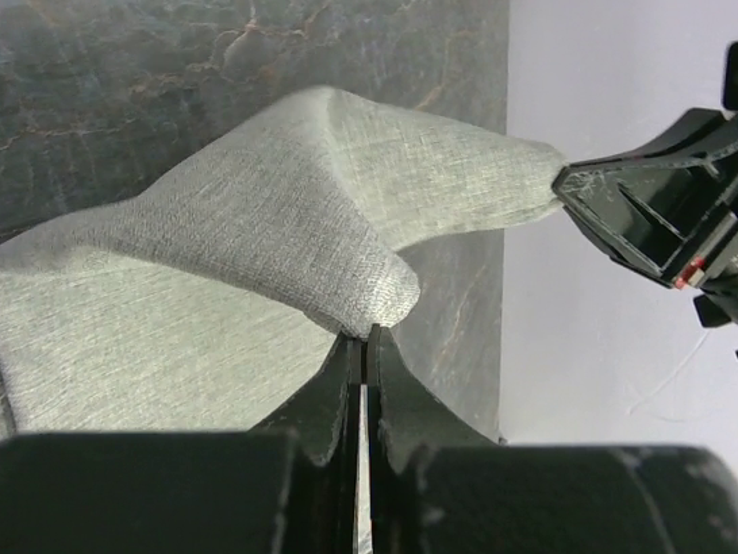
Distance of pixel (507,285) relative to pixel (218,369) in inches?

23.0 in

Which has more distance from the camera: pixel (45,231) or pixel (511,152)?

pixel (511,152)

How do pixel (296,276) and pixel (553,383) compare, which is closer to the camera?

pixel (296,276)

